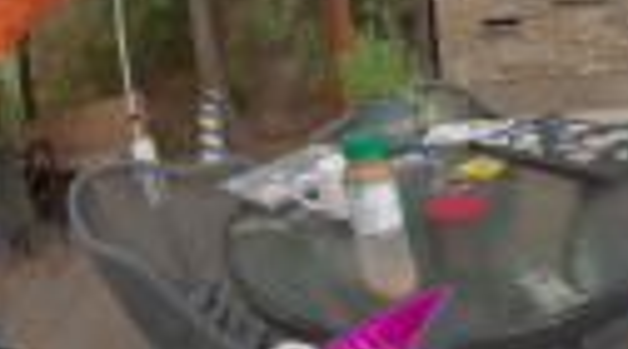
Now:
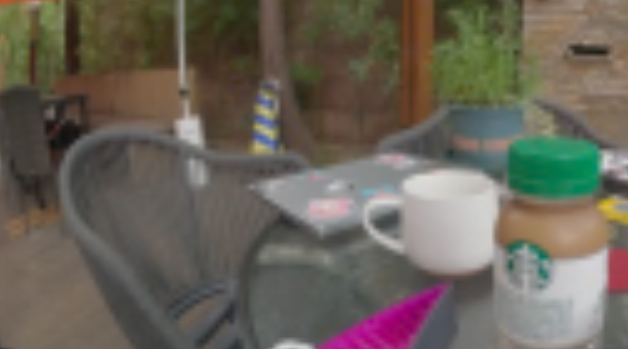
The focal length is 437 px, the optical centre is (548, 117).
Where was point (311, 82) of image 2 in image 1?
[247, 87]
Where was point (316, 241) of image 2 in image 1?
[268, 214]
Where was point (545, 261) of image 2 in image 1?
[363, 191]
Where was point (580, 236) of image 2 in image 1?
[377, 178]
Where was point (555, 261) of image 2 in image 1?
[367, 191]
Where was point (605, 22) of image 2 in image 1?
out of view
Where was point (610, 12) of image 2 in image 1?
out of view
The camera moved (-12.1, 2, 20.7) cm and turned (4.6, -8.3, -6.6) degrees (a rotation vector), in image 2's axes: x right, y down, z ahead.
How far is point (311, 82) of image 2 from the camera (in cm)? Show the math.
In image 1: (247, 87)
Lens distortion: too large to triangulate
Depth by eye ≈ 339.7 cm
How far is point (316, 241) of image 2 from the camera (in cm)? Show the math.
In image 1: (268, 214)
Lens distortion: too large to triangulate
Depth by eye ≈ 42.5 cm
